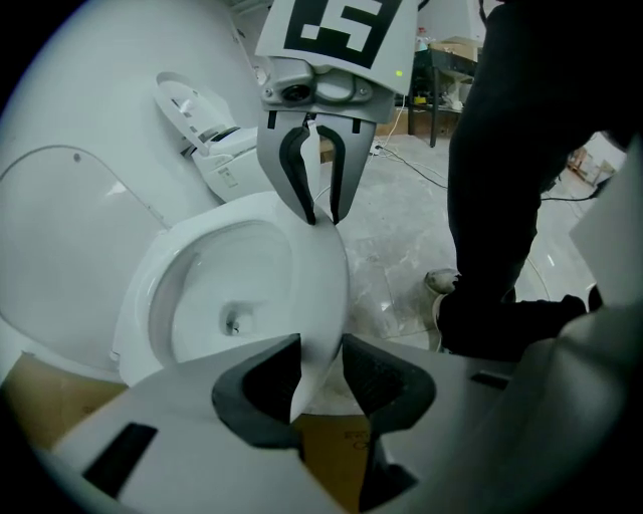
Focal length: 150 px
What's the z-distance of pixel (330,396) from the camera (inches)? Number only.
15.0
What's the z-distance of pixel (191,269) from the camera (inches)? Number only.
11.2
What's the z-distance of pixel (238,202) from the camera (inches)? Number only.
8.7
What's the z-distance of pixel (241,193) from the camera (inches)? Number only.
27.2
What's the z-distance of pixel (312,156) from the camera (inches)? Number only.
25.8
What's the z-distance of pixel (428,227) from the camera (inches)? Number only.
24.3
For the log: distance between pixel (312,156) and pixel (238,202) (inches)? Number only.
23.7
